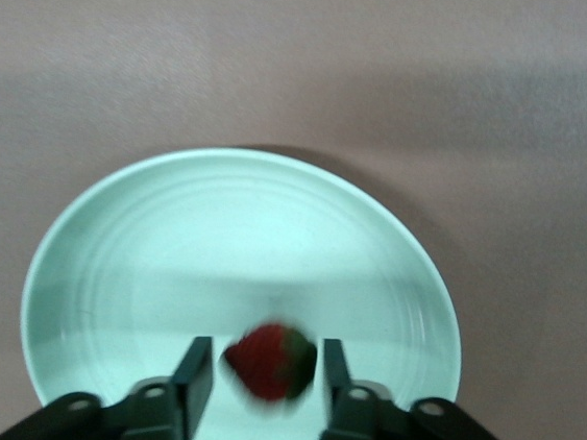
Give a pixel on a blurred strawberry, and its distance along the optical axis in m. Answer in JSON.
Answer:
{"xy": [268, 362], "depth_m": 0.163}

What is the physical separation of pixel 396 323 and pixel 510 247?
0.062m

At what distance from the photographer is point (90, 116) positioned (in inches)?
7.11

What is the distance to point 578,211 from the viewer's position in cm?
17.5

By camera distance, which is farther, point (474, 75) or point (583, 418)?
point (583, 418)

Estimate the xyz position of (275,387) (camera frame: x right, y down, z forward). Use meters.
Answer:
(-0.007, 0.068, 0.162)

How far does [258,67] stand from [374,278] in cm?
10.5

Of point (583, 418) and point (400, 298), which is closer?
point (400, 298)

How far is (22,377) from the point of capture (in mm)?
229

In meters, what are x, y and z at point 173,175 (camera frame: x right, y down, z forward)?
(-0.051, -0.019, 0.171)

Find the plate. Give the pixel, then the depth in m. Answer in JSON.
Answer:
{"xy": [217, 239], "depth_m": 0.187}

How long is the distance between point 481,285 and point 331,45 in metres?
0.127

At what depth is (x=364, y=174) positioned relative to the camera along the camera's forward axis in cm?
17.8

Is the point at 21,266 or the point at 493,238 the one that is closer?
the point at 493,238

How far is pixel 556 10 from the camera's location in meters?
0.154

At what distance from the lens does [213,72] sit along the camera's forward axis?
0.560 feet

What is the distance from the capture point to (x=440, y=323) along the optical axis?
0.173 m

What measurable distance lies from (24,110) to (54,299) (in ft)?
0.291

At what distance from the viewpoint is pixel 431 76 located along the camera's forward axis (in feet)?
0.539
